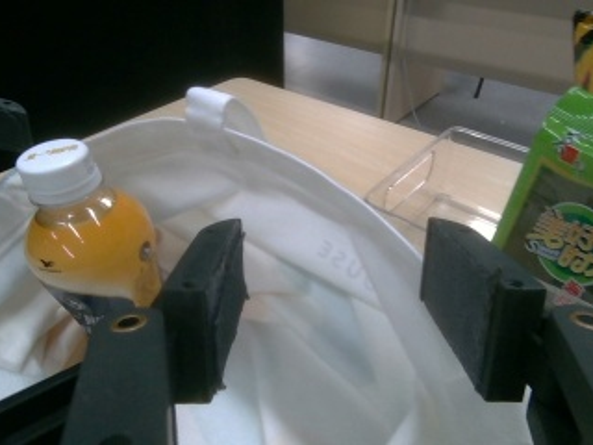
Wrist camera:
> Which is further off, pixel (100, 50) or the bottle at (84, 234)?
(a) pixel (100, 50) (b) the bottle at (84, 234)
(a)
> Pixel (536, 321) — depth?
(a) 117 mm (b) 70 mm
(b)
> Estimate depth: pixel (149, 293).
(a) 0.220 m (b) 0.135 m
(a)
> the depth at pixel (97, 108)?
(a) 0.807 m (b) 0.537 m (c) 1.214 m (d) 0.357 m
(c)
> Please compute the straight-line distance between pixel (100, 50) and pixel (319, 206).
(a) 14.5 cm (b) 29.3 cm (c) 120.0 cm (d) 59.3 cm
(c)
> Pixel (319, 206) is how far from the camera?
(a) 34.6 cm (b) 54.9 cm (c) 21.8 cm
(c)
